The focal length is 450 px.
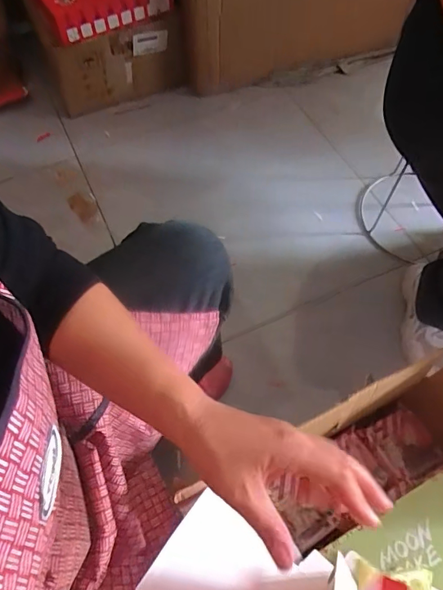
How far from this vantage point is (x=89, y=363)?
0.34 metres

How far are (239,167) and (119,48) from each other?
419 mm

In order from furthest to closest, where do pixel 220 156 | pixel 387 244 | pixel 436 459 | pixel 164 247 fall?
pixel 220 156 > pixel 387 244 > pixel 436 459 > pixel 164 247

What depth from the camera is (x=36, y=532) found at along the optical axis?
0.24 metres

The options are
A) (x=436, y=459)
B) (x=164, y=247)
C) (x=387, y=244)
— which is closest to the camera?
(x=164, y=247)

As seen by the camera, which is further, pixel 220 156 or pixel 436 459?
pixel 220 156

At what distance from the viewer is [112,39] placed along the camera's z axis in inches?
41.57

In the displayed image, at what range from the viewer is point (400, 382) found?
1.869 ft

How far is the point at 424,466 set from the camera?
67.8 cm

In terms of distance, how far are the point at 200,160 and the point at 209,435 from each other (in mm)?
937

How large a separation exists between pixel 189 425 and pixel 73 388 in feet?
0.58

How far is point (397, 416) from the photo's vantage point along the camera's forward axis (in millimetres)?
717

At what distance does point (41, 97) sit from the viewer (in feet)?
3.95

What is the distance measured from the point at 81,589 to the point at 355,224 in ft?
2.93

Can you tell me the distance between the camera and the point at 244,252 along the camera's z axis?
1011mm

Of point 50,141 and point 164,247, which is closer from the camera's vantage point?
point 164,247

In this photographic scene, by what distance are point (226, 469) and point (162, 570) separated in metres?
0.23

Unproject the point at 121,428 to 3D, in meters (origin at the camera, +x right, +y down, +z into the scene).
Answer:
(-0.111, 0.147, 0.492)

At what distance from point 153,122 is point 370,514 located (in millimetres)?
1125

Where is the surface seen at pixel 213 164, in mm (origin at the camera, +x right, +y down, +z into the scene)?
(-23, -335, 1127)

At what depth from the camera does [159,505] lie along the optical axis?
588 mm

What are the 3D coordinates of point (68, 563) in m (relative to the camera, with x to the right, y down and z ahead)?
(-0.126, 0.220, 0.367)

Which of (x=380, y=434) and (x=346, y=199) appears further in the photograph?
(x=346, y=199)
